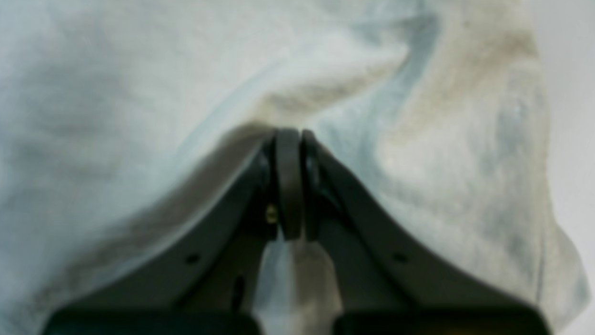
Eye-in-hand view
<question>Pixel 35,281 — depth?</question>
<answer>Close to 12.1cm.</answer>
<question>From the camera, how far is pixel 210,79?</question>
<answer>I'd estimate 12.4cm.</answer>
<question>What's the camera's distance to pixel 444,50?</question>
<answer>The depth is 11.8cm.</answer>
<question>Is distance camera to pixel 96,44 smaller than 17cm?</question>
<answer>yes</answer>
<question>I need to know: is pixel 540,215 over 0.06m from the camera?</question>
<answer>yes</answer>
